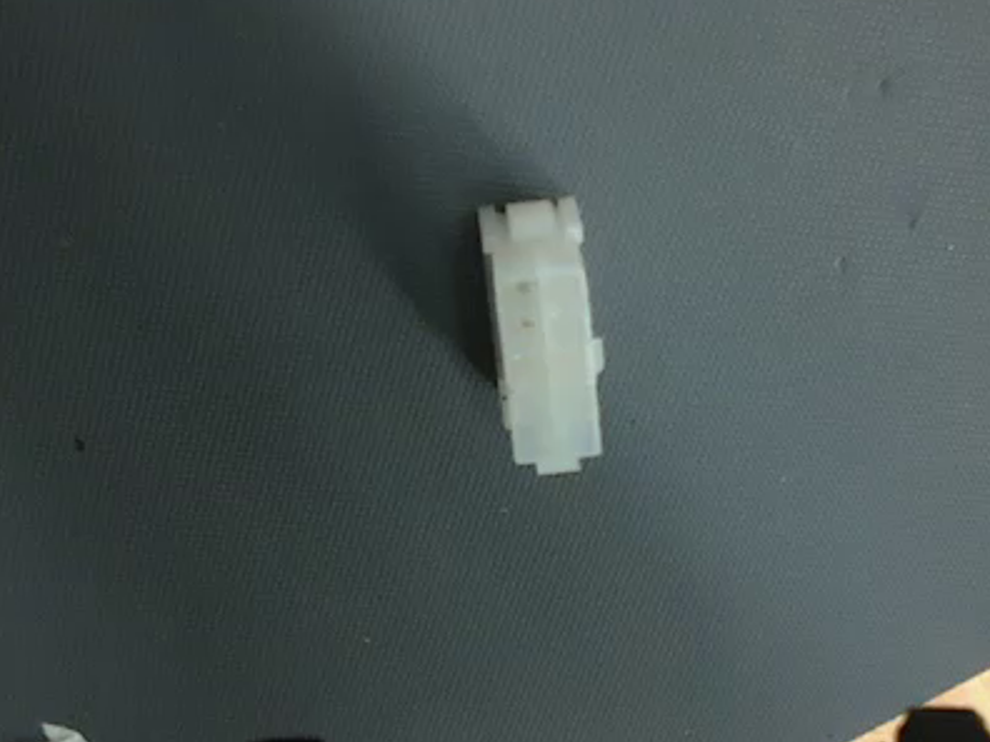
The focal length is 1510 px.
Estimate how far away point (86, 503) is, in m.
0.190
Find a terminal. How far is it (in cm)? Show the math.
Pixel: (541, 336)
Opposite edges: (530, 202), (563, 472)
Size in the image = √((563 − 530)² + (472 − 202)²) = 272 px
Physical size ≈ 3.0 cm
Depth = focal length × physical size / size in the image = 1510 × 3.0 / 272 = 16.7 cm
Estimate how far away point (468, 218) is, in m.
0.178
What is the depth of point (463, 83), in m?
0.171
